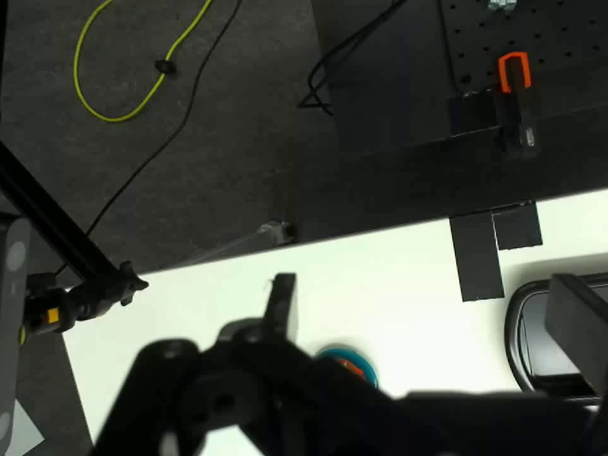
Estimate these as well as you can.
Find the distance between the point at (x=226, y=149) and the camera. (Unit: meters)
1.612m.
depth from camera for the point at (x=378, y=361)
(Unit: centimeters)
62.0cm.
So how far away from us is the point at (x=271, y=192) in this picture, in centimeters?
158.4cm.
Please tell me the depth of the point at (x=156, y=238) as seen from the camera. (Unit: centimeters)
175.8cm.
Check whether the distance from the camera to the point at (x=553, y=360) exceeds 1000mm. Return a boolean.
False
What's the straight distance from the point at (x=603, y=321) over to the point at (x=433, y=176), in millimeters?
1336mm.
